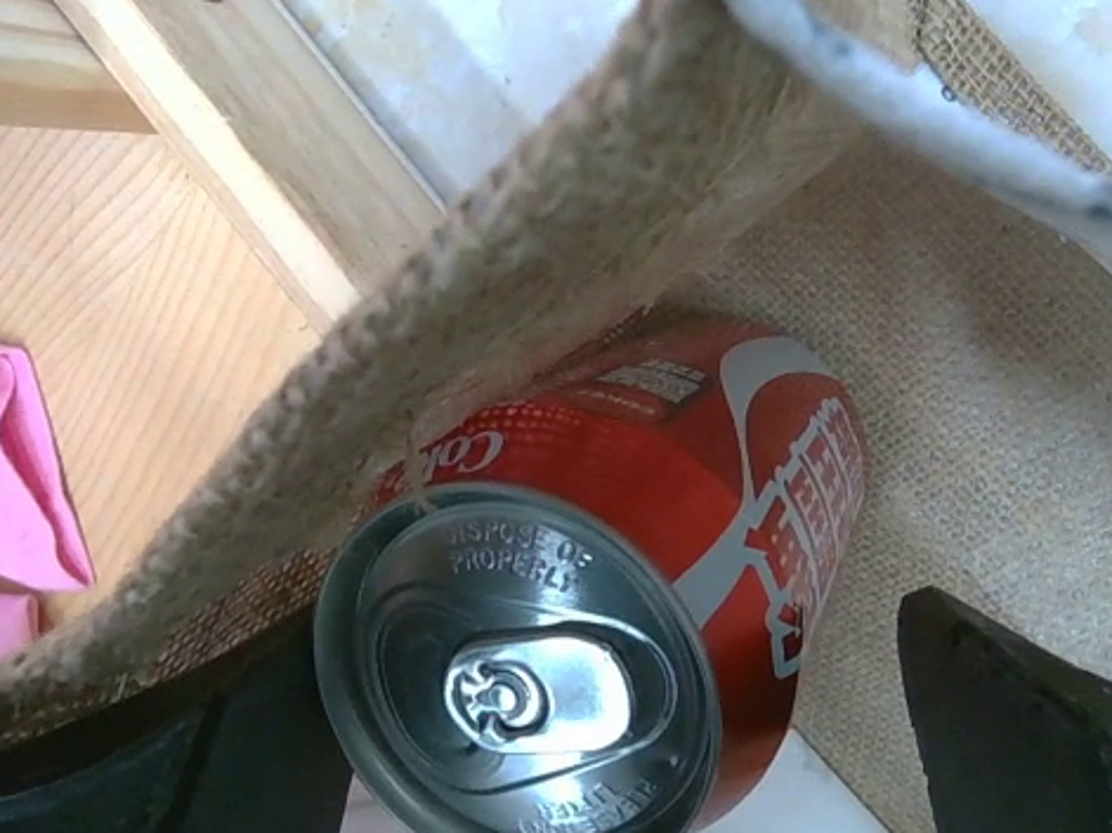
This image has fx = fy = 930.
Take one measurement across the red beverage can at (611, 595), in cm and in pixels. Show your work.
Physical span ~ 5.5 cm
Opposite edges: (487, 409), (744, 794)
Span in the image = sqrt((744 - 487)**2 + (794 - 409)**2) = 463 px
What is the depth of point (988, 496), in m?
0.194
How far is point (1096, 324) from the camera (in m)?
0.177
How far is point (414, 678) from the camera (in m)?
0.108
